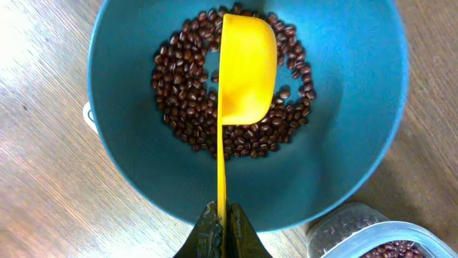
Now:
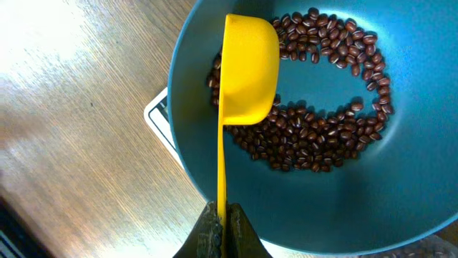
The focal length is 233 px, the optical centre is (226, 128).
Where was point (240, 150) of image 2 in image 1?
[182, 143]
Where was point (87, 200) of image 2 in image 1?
[31, 210]
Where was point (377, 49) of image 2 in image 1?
[297, 40]
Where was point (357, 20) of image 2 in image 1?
[277, 13]
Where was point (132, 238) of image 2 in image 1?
[85, 244]
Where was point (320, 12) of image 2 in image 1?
[243, 6]
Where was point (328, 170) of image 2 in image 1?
[265, 155]
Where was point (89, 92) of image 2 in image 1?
[20, 95]
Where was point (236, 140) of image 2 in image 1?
[176, 133]
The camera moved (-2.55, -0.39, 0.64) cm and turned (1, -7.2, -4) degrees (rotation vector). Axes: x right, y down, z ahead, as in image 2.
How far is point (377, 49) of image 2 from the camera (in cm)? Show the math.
Match in image 1: (297, 40)
Lens distortion: small
Without the rotation = (297, 40) rotated by (-1, 7.2, 4) degrees = (336, 47)
Disparity in x = 336 - 377 = -41 px
Pixels from centre = 336 - 226 = 110 px
Depth = (focal length × move right - pixels from centre × move ahead) / disparity = (233 × (-2.55) - 110 × 0.64) / (-41) = (-594.15 - 70.4) / (-41) = -664.55 / (-41) = 16.2 cm
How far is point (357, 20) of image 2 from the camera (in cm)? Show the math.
Match in image 1: (277, 13)
Lens distortion: small
Without the rotation = (277, 13) rotated by (-1, 7.2, 4) degrees = (316, 19)
Disparity in x = 316 - 357 = -41 px
Pixels from centre = 316 - 226 = 90 px
Depth = (focal length × move right - pixels from centre × move ahead) / disparity = (233 × (-2.55) - 90 × 0.64) / (-41) = (-594.15 - 57.6) / (-41) = -651.75 / (-41) = 15.9 cm
